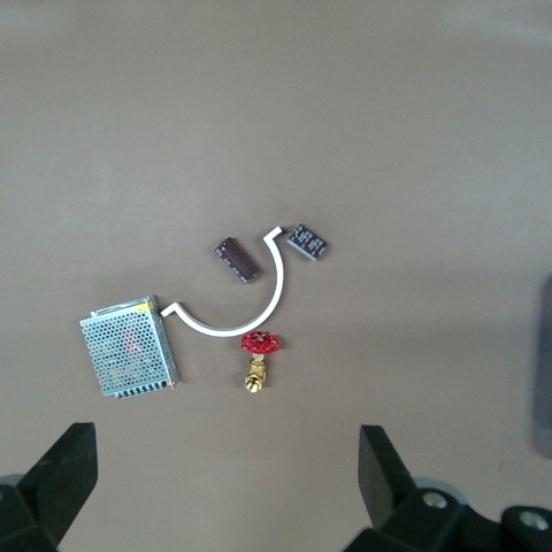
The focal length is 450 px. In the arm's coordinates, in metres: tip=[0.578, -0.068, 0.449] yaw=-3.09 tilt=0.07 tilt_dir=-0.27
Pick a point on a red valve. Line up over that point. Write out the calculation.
Red valve: pixel (255, 342)
Where the gripper would land: (270, 306)
Error right in the image ≈ -0.019 m
Error up in the image ≈ -0.047 m
Image right, in the arm's axes = (cos(yaw), sin(yaw)) = (cos(-3.09), sin(-3.09)) = (-0.999, -0.052)
Image up, in the arm's axes = (-sin(yaw), cos(yaw)) = (0.052, -0.999)
Move = error right × image right + error up × image up = -0.019 × (-0.999, -0.052) + (-0.047) × (0.052, -0.999) = (0.017, 0.048) m
New position = tip + move = (0.578, -0.068) + (0.017, 0.048) = (0.595, -0.020) m
Distance to move = √(0.017² + 0.048²) = 0.051 m
Lined up already (within 0.02 m)? 0.051 ≥ 0.02, so no
